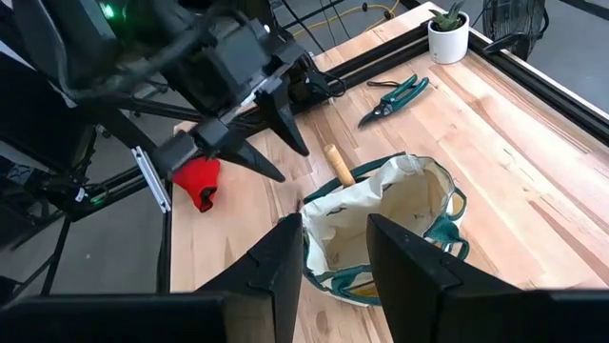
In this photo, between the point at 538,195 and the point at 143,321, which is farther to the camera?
the point at 538,195

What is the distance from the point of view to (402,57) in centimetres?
69.4

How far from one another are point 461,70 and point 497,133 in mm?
182

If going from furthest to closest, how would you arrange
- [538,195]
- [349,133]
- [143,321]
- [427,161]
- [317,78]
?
[317,78], [349,133], [538,195], [427,161], [143,321]

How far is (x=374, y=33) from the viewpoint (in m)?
0.794

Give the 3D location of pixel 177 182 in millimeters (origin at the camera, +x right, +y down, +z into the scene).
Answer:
(-283, 24, 652)

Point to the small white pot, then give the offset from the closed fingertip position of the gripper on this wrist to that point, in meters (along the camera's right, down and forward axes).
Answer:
(448,37), offset (0.260, -0.280, 0.491)

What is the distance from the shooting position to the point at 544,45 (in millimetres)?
1691

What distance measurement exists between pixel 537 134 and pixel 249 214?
1.664ft

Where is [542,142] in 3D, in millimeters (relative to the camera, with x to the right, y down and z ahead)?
(361, -45, 475)

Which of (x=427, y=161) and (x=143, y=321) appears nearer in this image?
(x=143, y=321)

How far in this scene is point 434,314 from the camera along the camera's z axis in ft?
0.203

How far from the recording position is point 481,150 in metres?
0.503

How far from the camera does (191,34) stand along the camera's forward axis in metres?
0.221

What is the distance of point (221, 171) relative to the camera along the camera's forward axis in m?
0.690

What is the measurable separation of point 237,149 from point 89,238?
2.275 metres

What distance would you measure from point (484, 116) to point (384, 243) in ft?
1.793

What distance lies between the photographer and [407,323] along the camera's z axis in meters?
0.074
